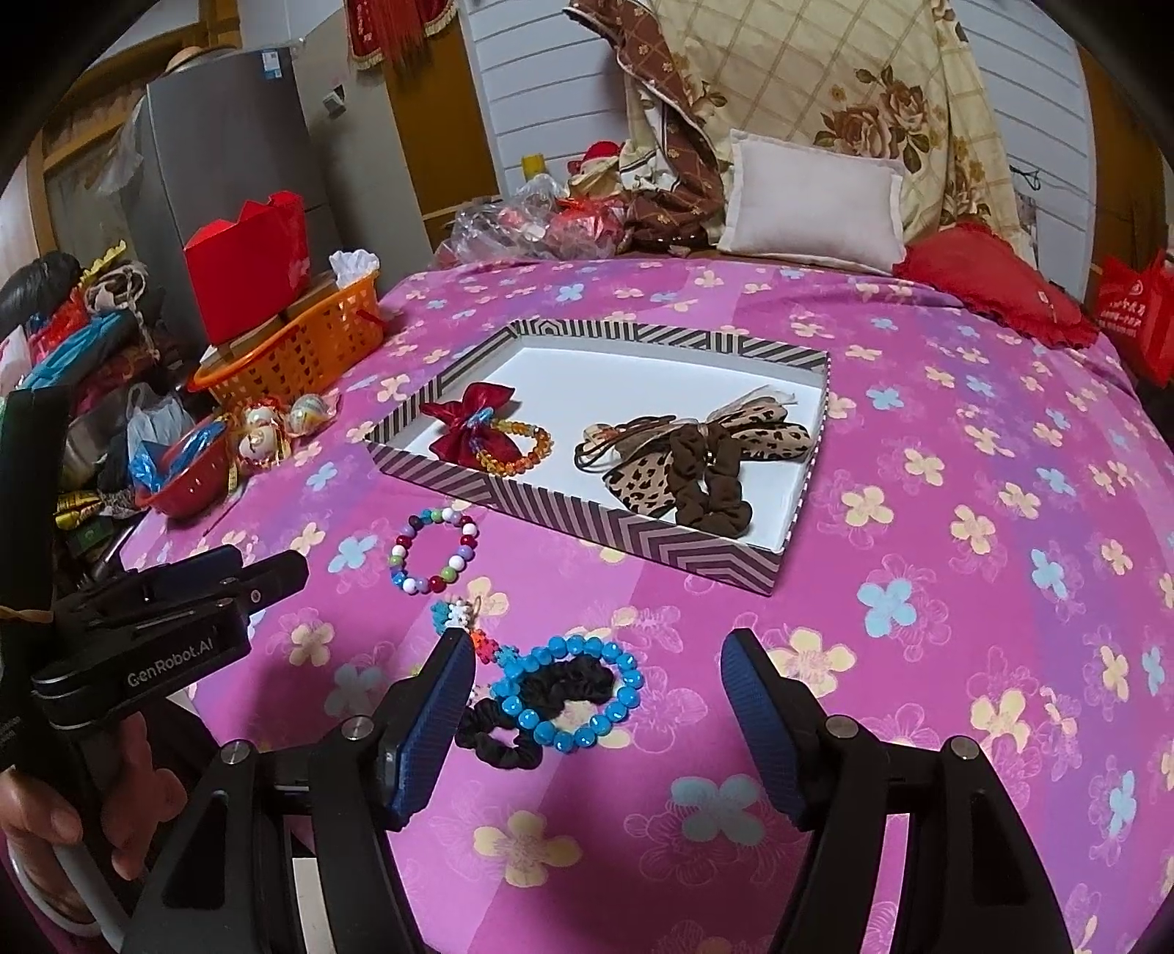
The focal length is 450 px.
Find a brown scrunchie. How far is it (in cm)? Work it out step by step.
Pixel: (711, 455)
Edge pixels: (668, 487), (737, 477)
Span in pixels = √((737 - 668)² + (487 - 477)²) = 70 px
Physical span ≈ 4.2 cm
Depth = focal length × physical span / span in pixels = 450 × 4.2 / 70 = 27.0 cm
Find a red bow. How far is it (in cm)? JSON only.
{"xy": [467, 419], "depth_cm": 35.2}
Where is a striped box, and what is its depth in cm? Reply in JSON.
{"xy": [715, 558], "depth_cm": 22.1}
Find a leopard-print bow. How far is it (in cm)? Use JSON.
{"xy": [756, 419], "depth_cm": 28.0}
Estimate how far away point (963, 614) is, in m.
0.186
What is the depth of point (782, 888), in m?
0.125
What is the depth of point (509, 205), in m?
0.905
